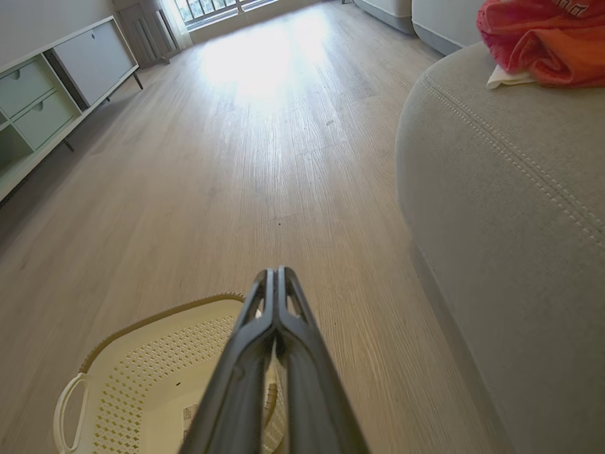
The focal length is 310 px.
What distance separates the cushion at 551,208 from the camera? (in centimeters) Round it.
The cushion at 551,208 is at a depth of 23 cm.
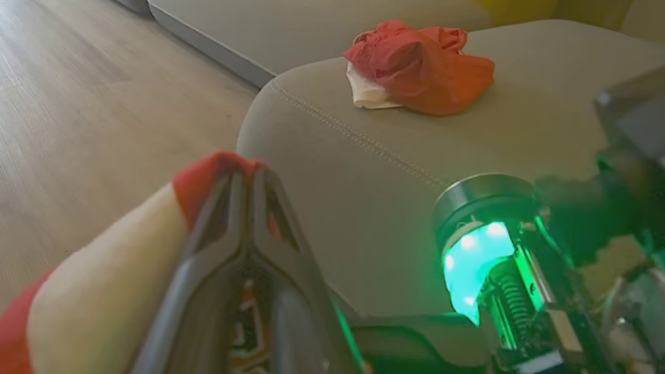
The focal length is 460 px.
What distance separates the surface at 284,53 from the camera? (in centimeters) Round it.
The surface at 284,53 is at a depth of 122 cm.
